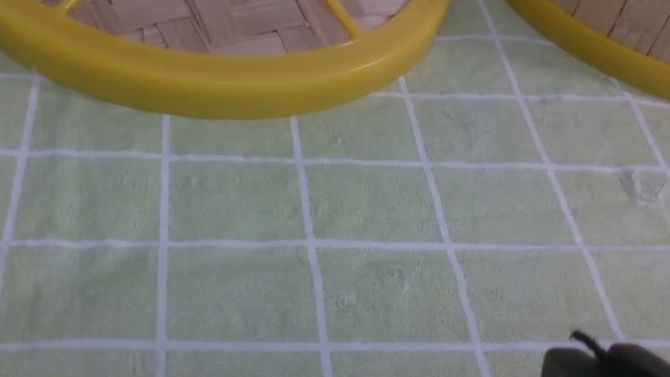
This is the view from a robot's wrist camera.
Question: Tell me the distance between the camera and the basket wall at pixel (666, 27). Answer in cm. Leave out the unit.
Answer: 33.5

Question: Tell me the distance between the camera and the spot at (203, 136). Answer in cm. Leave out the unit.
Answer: 28.6

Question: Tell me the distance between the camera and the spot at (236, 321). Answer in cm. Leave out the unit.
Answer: 23.5

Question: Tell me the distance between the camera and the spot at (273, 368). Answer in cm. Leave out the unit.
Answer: 22.7

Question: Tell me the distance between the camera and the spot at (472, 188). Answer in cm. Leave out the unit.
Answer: 29.3

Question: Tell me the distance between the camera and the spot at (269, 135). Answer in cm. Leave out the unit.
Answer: 29.3

